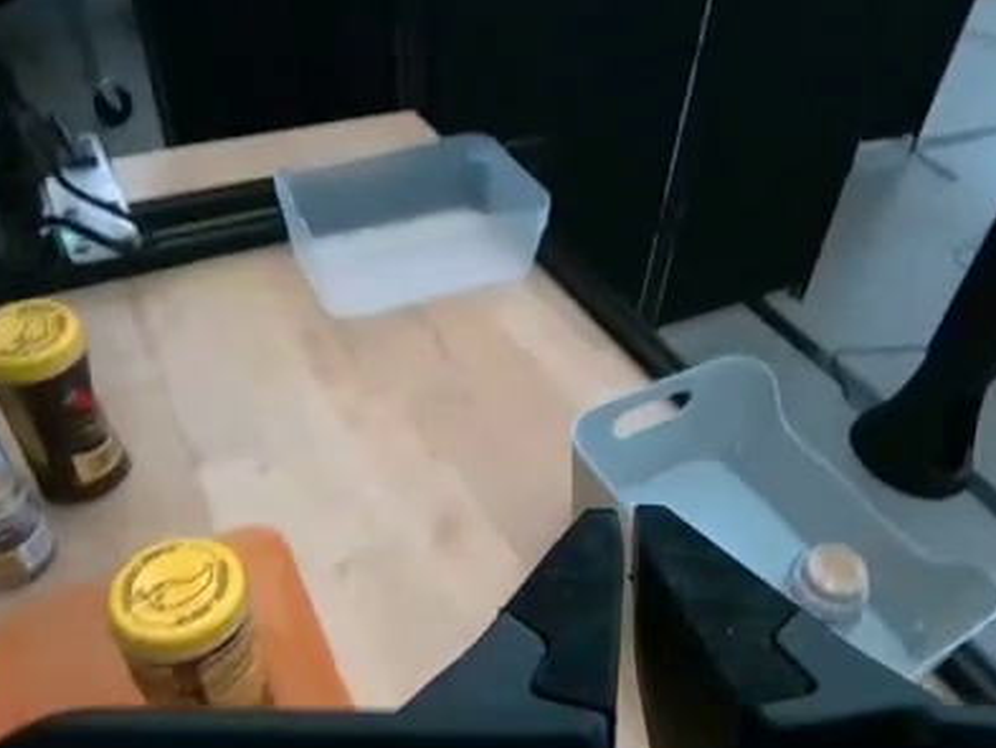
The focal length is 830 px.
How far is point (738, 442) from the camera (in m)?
0.511
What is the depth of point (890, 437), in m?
1.695
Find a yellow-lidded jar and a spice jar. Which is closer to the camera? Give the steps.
Yellow-lidded jar: pixel (178, 597), depth ≈ 30.1 cm
Spice jar: pixel (26, 335), depth ≈ 39.8 cm
Compare the depths: 30.1 < 39.8
Closer: yellow-lidded jar
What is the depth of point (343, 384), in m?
0.551
